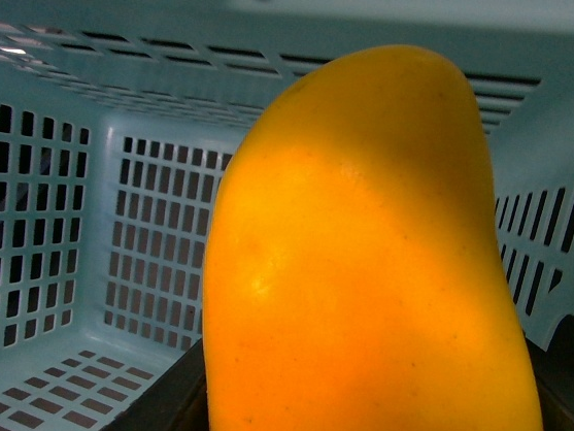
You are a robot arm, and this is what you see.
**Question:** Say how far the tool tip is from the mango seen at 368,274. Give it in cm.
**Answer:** 4.1 cm.

